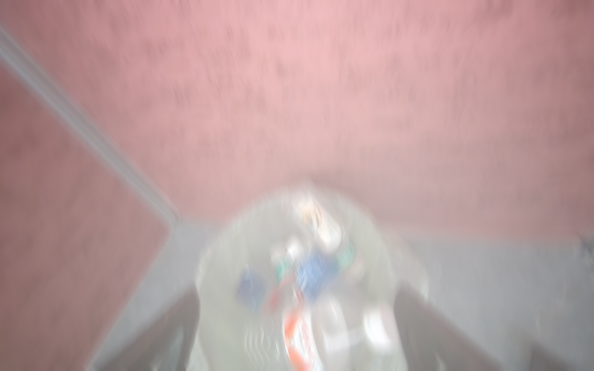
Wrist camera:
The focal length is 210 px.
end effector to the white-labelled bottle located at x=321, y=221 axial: 186 millimeters
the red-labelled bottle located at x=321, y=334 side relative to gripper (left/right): right
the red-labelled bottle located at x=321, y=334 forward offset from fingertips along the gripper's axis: 68 millimeters
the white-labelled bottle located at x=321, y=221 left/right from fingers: right 44 millimeters
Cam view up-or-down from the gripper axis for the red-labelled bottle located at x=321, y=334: down
